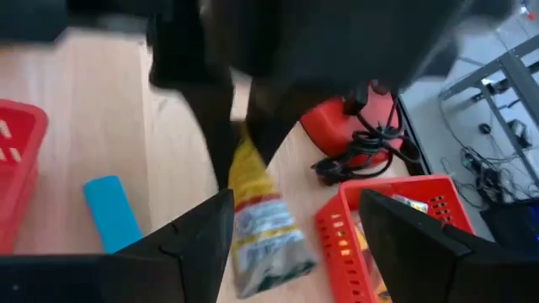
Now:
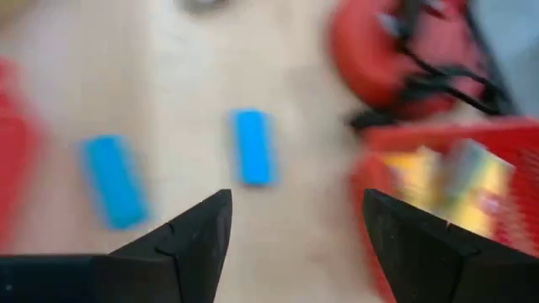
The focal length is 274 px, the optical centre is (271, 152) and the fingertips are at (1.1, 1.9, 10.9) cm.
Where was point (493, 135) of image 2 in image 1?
[417, 185]
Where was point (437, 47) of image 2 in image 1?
[378, 114]
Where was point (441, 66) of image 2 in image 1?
[381, 129]
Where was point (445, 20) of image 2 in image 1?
[385, 96]
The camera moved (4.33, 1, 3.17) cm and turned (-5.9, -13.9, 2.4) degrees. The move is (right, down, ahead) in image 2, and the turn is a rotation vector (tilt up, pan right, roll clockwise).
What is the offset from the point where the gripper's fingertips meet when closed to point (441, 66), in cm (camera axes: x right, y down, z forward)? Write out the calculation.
Match in image 1: (381, 129)
Lens distortion: small
With the camera's turn undone = (381, 129) rotated by (5.9, 13.9, -2.4) degrees = (469, 88)
Parallax in x = 469 − 441 = 28 px
Pixels from centre = 469 − 271 = 198 px
Depth = (focal length × move right − pixels from centre × move ahead) / parallax = (274 × 4.33 − 198 × 3.17) / 28 = (1186.42 − 627.66) / 28 = 558.76 / 28 = 20.0 cm
Right of the camera ≈ 12.5 cm
Down from the camera ≈ -6.4 cm
From the fingertips = (right, down, depth) − fingertips = (12.5, -6.4, 20.0) − (1.1, 1.9, 10.9) = (11.4, -8.3, 9.1) cm
Between the fingers? no
